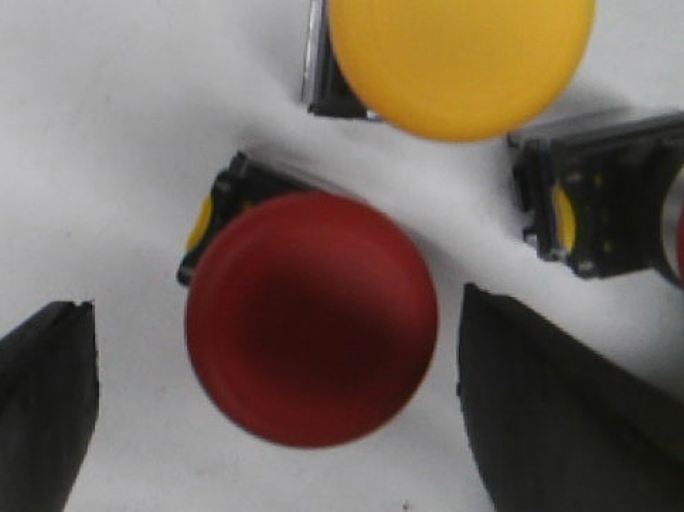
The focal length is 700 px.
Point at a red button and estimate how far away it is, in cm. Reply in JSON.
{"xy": [312, 318], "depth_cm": 10.3}
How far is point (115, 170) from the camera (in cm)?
17.4
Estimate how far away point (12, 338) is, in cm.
9.6
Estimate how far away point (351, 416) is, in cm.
10.5
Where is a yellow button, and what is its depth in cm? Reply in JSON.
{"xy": [463, 6], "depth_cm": 9.9}
